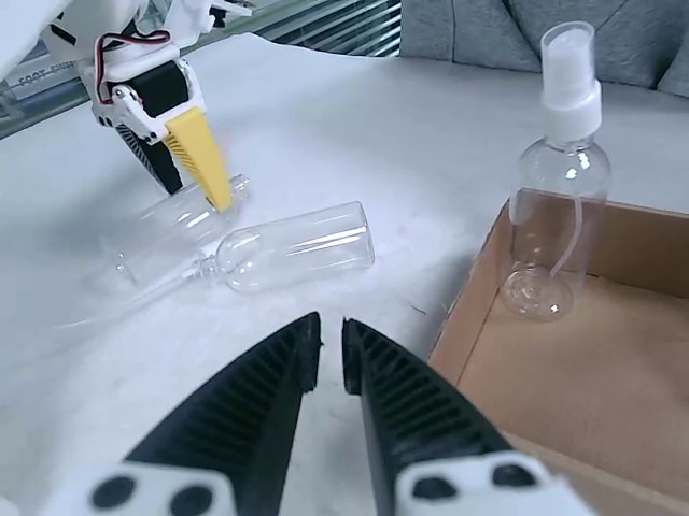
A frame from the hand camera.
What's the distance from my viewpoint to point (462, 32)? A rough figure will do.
0.44m
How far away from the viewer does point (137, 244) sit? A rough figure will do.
0.36m
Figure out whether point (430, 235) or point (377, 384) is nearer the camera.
Point (377, 384)
